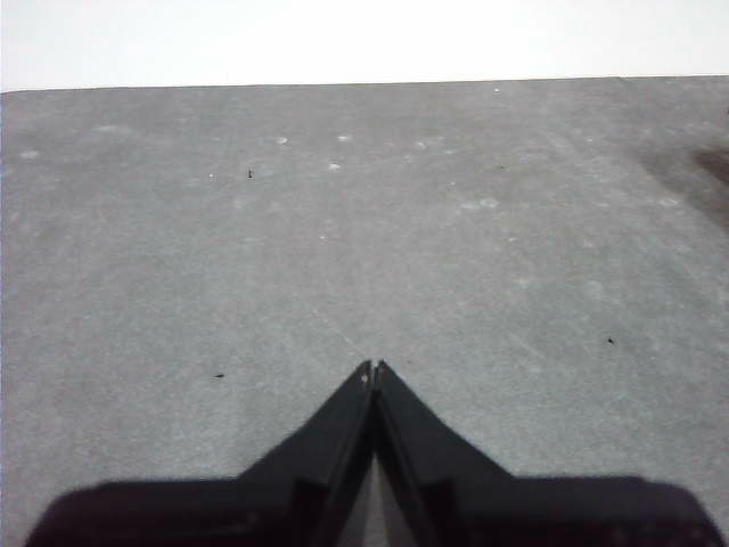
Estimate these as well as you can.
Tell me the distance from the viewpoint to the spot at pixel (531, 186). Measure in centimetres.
Roughly 45.3 centimetres.
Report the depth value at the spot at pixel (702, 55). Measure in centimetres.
Estimated at 72.9 centimetres.
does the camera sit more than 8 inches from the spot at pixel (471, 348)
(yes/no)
Yes
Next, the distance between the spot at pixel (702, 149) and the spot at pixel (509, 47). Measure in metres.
I get 0.282 metres.
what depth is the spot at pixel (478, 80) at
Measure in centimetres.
70.3 centimetres.
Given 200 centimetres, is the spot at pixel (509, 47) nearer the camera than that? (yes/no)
Yes
